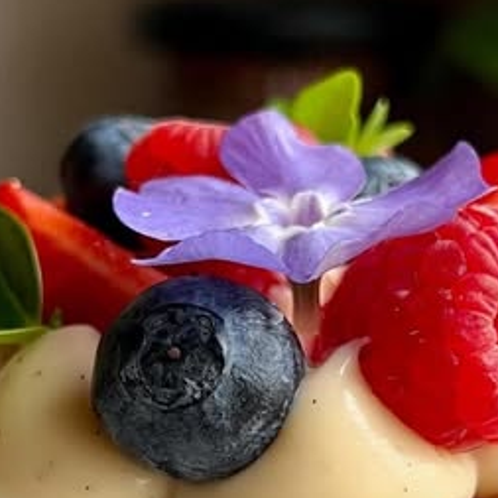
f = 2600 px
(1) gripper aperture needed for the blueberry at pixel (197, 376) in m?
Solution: Maybe 0.018 m.
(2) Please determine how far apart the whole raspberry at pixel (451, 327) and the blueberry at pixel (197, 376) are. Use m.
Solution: Best guess: 0.022 m.
